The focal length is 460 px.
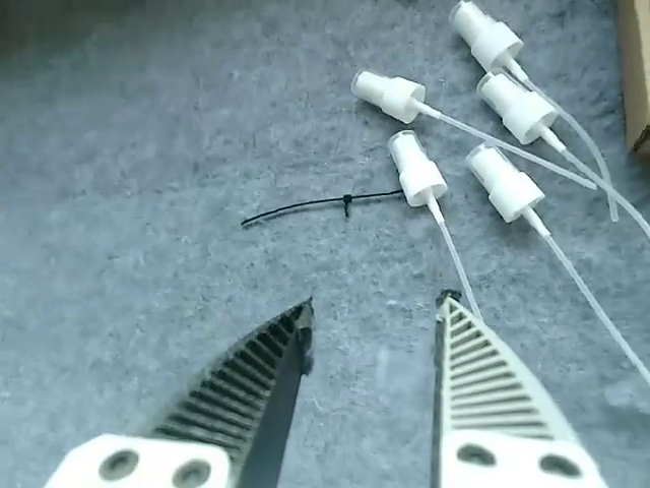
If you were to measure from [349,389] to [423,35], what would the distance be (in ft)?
0.70

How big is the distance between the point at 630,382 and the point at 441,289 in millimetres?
97

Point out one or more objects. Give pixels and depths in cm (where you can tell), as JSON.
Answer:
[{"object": "black cable tie", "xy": [347, 199]}, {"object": "grey carpet", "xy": [152, 122], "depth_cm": 34.3}]

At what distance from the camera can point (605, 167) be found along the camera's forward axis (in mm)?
229

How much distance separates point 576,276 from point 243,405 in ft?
0.65

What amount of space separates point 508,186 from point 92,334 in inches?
11.71

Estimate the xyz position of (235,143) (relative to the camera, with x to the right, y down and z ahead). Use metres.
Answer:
(-0.061, -0.069, 0.314)

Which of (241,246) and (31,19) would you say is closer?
(241,246)

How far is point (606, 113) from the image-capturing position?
0.759 feet

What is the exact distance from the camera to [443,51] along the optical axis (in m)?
0.27

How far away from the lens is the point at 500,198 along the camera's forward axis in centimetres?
23.1

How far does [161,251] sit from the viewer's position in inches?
12.76

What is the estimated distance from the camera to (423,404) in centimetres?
24.9

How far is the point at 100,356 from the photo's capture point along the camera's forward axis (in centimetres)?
33.2

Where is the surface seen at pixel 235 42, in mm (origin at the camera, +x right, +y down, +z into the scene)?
(-63, -143, 326)

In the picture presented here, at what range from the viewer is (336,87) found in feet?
0.96

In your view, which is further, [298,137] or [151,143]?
[151,143]

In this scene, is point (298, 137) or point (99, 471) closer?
point (99, 471)
